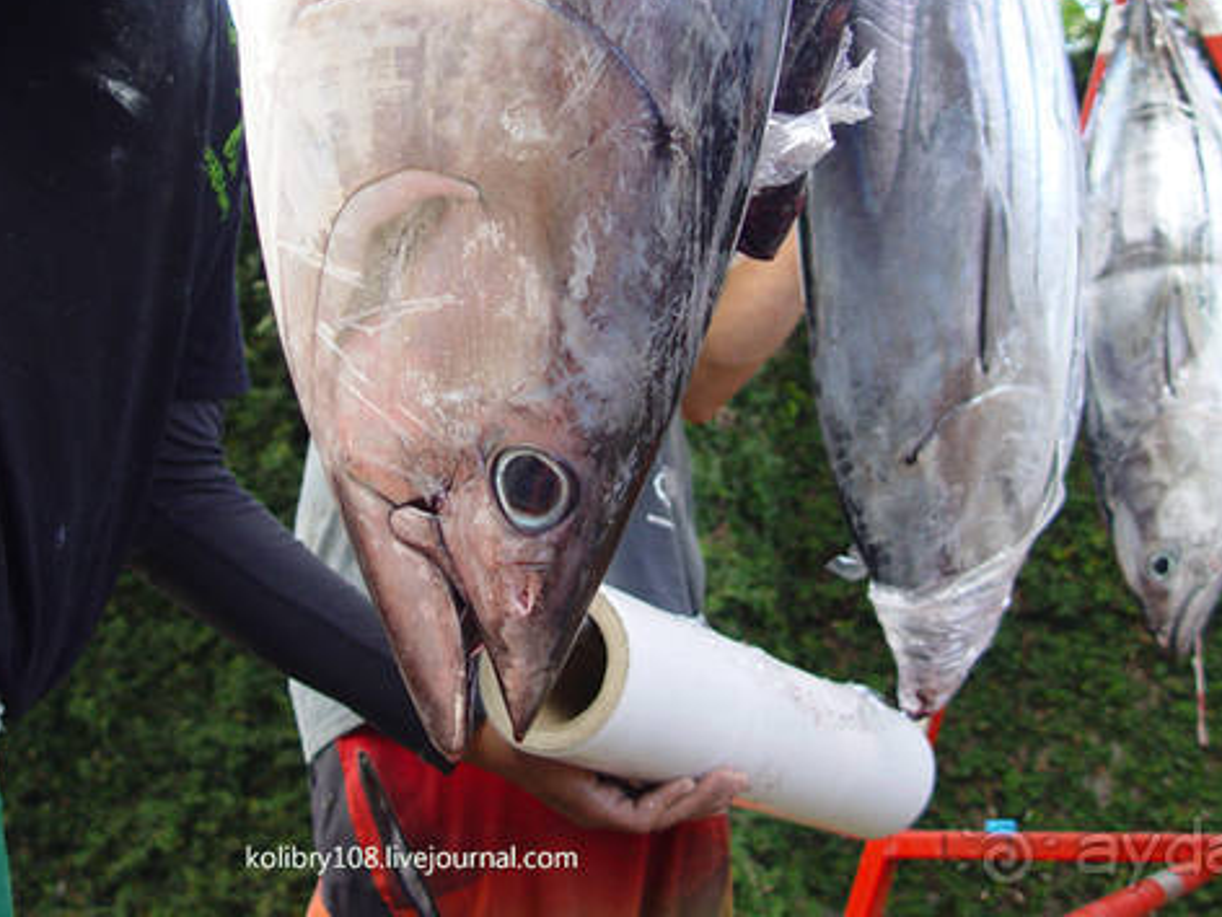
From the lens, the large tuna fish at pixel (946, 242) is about 5 ft away.
